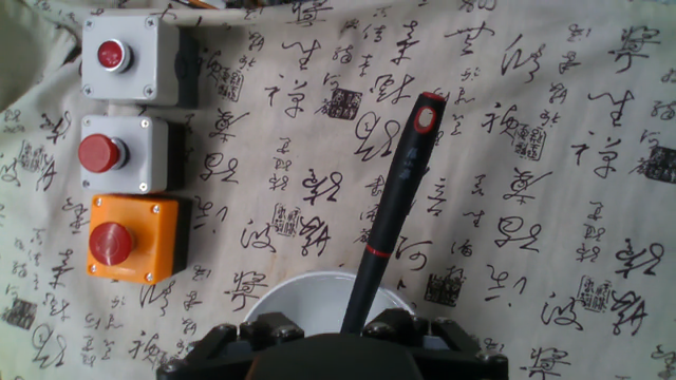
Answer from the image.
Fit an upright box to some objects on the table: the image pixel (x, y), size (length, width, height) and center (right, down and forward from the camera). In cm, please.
- orange push button box: [144, 240]; [8.2, 7.5, 8.0]; [-19.7, 4.5, 47.5] cm

